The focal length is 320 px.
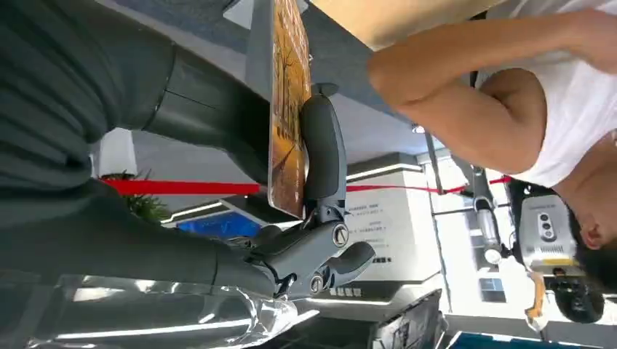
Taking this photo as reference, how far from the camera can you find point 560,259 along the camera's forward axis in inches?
57.63

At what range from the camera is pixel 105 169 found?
8.330 feet

